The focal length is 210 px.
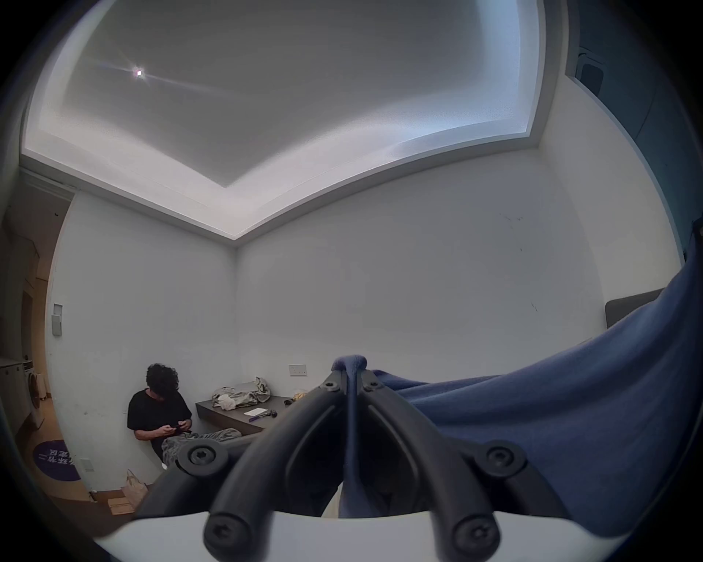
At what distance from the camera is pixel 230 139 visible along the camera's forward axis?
3.831 ft

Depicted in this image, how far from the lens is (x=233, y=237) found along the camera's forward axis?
6.535ft

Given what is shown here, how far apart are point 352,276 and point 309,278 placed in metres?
0.385

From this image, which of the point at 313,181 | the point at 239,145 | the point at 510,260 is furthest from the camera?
the point at 313,181

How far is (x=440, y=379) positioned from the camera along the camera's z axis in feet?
3.805

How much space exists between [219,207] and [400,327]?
2141 mm

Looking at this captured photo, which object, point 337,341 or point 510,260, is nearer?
point 510,260

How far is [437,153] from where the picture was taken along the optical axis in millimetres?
1276

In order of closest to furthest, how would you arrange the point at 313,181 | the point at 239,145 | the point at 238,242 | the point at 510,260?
the point at 510,260 < the point at 239,145 < the point at 313,181 < the point at 238,242

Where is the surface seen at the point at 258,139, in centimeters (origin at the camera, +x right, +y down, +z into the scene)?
(-71.9, -109.8, 125.9)

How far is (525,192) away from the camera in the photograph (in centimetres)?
109.3

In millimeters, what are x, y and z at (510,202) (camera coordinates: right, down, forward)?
(1137, -571, 1140)

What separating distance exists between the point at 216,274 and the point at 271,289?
2.224 ft

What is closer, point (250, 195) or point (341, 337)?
point (341, 337)

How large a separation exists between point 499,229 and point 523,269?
12.30 inches

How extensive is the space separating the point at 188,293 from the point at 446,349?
2151mm

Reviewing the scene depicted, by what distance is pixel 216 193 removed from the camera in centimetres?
165.6

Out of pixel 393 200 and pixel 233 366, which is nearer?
pixel 393 200

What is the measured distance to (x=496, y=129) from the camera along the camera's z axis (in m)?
1.137

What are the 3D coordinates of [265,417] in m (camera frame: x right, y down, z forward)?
(-0.563, 0.884, 1.091)

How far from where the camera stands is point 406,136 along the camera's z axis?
1.461 meters

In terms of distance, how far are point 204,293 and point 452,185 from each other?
7.733ft

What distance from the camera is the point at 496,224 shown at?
1.170m
